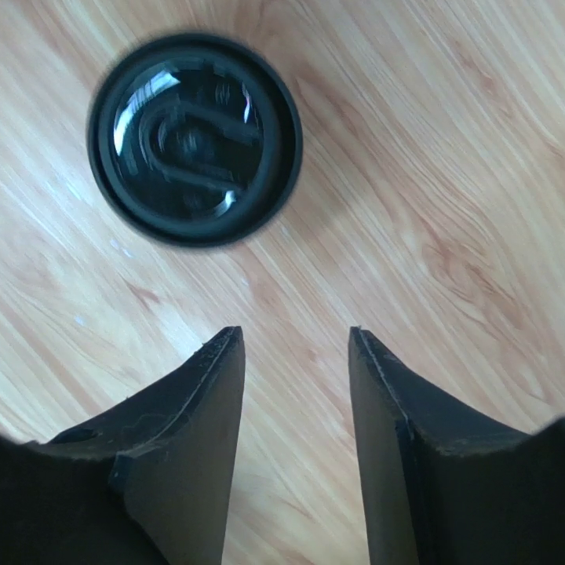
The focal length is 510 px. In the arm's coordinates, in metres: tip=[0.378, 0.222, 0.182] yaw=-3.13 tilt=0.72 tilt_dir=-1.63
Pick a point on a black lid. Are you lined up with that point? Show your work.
Black lid: at (194, 126)
Where the gripper would land, going straight down: (283, 264)
Offset right in the picture: about -0.035 m
Offset up in the picture: about 0.068 m
Picture right, in the arm's axes = (cos(yaw), sin(yaw)) = (cos(-3.13), sin(-3.13)) = (-1.000, -0.012)
Picture up, in the arm's axes = (-sin(yaw), cos(yaw)) = (0.012, -1.000)
Move = offset right * picture right + offset up * picture up = -0.035 * (-1.000, -0.012) + 0.068 * (0.012, -1.000) = (0.036, -0.068) m
Goal = tip + move = (0.378, 0.222) + (0.036, -0.068) = (0.414, 0.154) m
Distance to move = sqrt(0.036^2 + (-0.068)^2) = 0.077 m
Lined up (within 0.02 m)? 0.077 >= 0.02, so no
